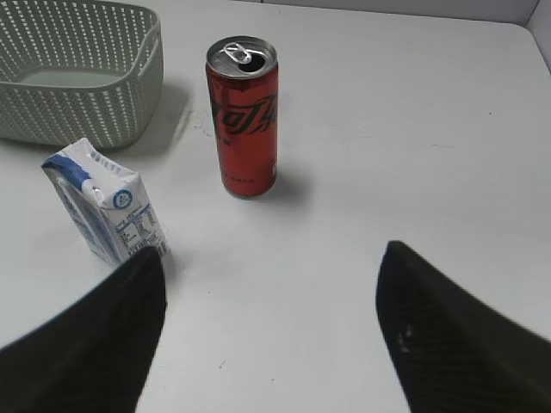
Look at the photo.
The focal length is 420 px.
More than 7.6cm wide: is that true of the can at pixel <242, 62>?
Nope
